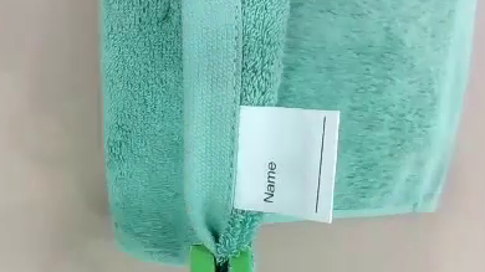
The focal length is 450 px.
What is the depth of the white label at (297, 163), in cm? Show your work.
Actual size ~ 3.0 cm
Opposite edges: (237, 159), (335, 167)
Size in the image = sqrt((335 - 237)**2 + (167 - 159)**2) = 98 px
Depth = focal length * actual size / size in the image = 450 * 3.0 / 98 = 13.8 cm
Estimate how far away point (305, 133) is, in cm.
13.2
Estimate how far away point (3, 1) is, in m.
0.18
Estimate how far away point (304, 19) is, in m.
0.20
